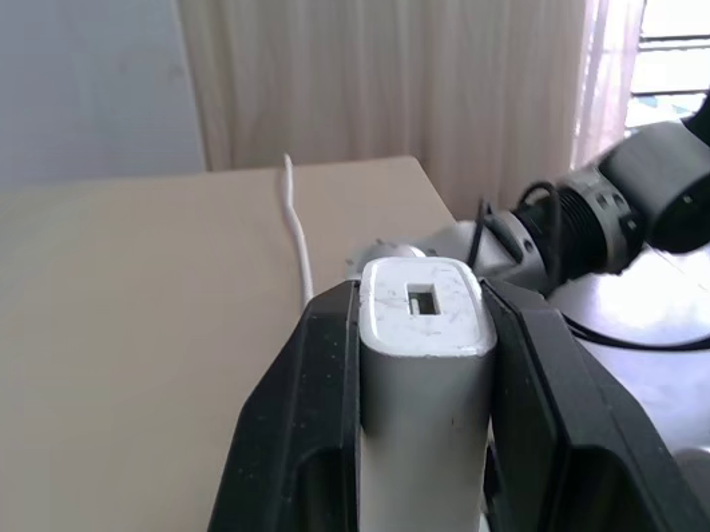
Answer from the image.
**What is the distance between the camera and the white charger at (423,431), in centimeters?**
8.5 cm

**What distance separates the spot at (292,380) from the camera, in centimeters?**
7.0 cm

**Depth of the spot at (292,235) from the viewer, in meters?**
0.510 m

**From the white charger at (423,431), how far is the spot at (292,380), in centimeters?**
2.7 cm

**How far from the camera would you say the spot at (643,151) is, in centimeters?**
30.3 cm

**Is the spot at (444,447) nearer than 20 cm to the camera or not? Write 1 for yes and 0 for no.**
1

